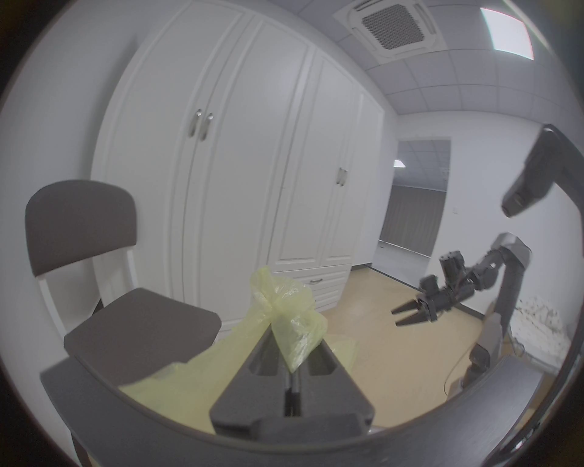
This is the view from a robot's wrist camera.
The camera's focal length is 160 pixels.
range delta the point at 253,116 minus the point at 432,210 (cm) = -410.4
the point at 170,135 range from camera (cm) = 41.5
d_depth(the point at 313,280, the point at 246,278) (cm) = 28.4
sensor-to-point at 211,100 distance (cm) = 44.7
